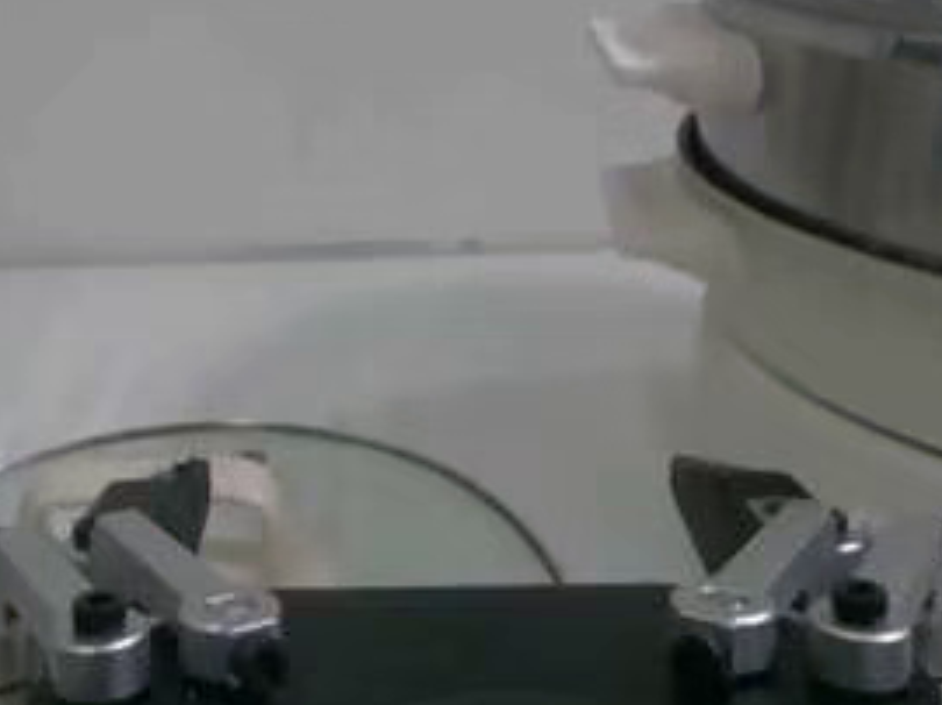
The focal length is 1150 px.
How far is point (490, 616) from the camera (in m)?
0.165
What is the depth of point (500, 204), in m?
0.724
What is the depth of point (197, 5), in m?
0.682
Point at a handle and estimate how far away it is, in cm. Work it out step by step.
Position in the image: (664, 50)
Endpoints: (601, 57), (758, 57)
Size in pixels = 758 − 601 = 157 px
Actual size ≈ 4.8 cm
Distance = focal length × actual size / size in pixels = 1150 × 4.8 / 157 = 35.2 cm
